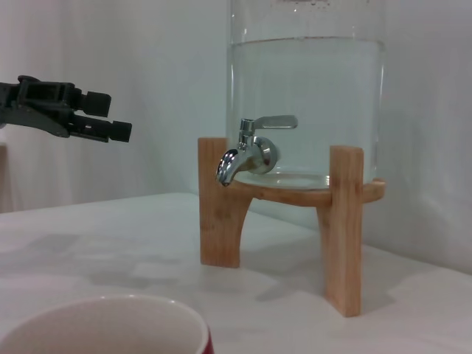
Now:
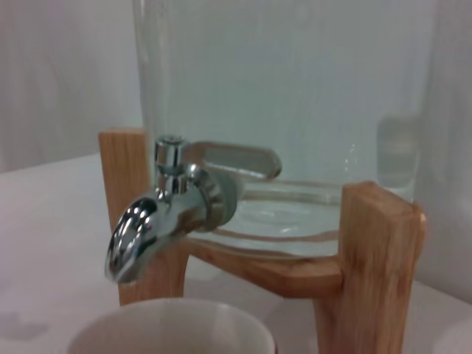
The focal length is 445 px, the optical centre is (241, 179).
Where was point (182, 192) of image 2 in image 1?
[248, 147]
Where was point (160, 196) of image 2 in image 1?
[240, 147]
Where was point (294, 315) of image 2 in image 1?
[314, 269]
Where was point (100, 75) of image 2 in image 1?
[173, 138]
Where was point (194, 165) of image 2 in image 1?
[256, 135]
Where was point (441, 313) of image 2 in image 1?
[417, 270]
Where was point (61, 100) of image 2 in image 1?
[140, 161]
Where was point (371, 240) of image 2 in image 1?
[341, 167]
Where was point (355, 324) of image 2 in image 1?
[338, 218]
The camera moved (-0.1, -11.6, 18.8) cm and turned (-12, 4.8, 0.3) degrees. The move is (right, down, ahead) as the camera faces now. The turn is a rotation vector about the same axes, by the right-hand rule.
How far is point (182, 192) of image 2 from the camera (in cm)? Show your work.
In image 1: (248, 147)
Lens distortion: small
With the camera's turn undone = (248, 147) rotated by (12, -4.8, -0.3) degrees = (210, 50)
Shift in y = 50 - 192 = -142 px
Pixels from centre = 50 - 179 = -129 px
Depth = (focal length * move down - pixels from centre * move ahead) / shift = (445 * (-11.6) - (-129) * 18.8) / (-142) = (-5162 - (-2425.2)) / (-142) = -2736.8 / (-142) = 19.3 cm
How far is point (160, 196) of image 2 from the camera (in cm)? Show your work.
In image 1: (240, 147)
Lens distortion: small
With the camera's turn undone = (240, 147) rotated by (12, -4.8, -0.3) degrees = (201, 50)
Shift in y = 50 - 196 = -146 px
Pixels from centre = 50 - 179 = -129 px
Depth = (focal length * move down - pixels from centre * move ahead) / shift = (445 * (-11.6) - (-129) * 18.8) / (-146) = (-5162 - (-2425.2)) / (-146) = -2736.8 / (-146) = 18.7 cm
